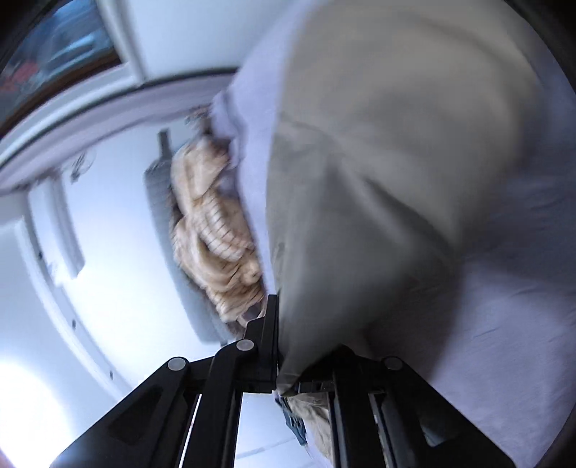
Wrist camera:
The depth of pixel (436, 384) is 11 centimetres.
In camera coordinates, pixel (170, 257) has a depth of 161 centimetres.
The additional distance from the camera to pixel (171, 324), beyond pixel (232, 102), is 139 centimetres.
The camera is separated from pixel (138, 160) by 139 centimetres.
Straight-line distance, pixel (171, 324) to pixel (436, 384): 210 centimetres.
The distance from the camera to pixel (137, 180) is 142 centimetres.
